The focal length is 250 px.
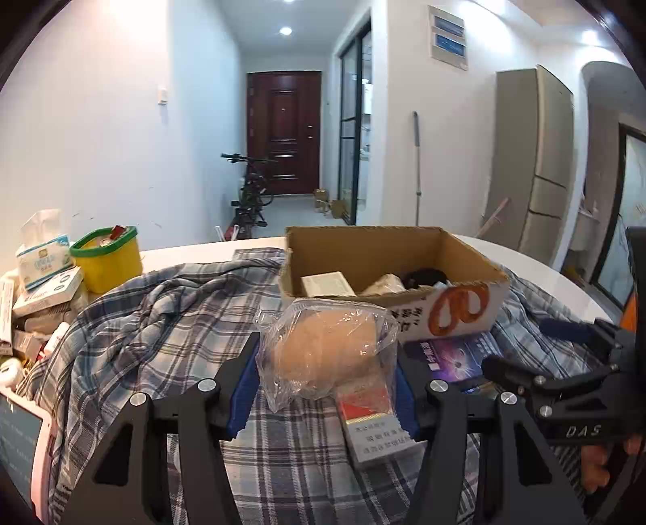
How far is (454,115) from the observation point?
1.26m

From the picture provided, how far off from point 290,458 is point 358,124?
2560 millimetres

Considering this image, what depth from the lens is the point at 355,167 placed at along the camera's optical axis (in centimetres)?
236.6

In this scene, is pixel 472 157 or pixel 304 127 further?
pixel 304 127

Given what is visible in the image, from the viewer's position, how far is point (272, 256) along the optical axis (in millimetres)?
419

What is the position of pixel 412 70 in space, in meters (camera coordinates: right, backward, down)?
(0.563, -1.099, -1.279)

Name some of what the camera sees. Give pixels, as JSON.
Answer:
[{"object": "cardboard box", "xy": [464, 283]}]

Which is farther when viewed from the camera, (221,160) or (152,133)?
(221,160)

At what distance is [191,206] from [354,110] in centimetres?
183.4

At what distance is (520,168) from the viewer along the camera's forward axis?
118.2 cm

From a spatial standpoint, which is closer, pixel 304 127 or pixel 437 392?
pixel 437 392

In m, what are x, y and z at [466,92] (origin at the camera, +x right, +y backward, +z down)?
(1.009, -1.175, -1.264)

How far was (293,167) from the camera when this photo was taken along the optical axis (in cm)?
378.2

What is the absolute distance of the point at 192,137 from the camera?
1336 millimetres

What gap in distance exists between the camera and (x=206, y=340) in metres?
0.24

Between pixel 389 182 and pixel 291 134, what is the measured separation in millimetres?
2762

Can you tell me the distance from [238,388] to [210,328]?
211 mm

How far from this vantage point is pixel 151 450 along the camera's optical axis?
1.69 inches
